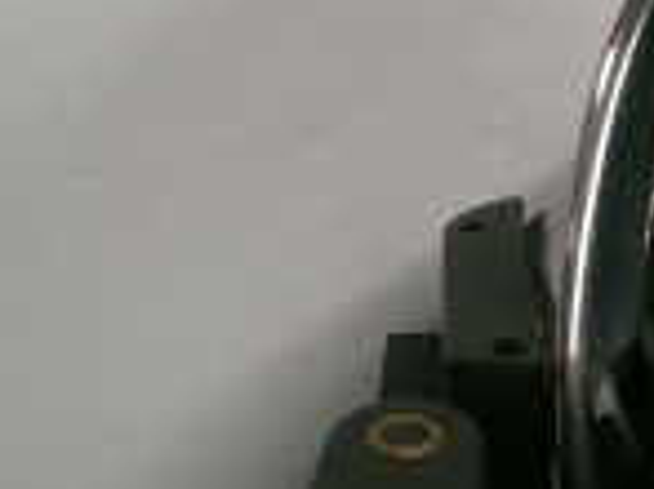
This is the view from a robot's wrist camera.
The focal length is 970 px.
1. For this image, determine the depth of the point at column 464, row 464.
0.069 m
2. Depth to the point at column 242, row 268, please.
0.135 m
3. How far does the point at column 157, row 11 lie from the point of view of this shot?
0.139 m
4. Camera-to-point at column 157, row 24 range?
0.139 m
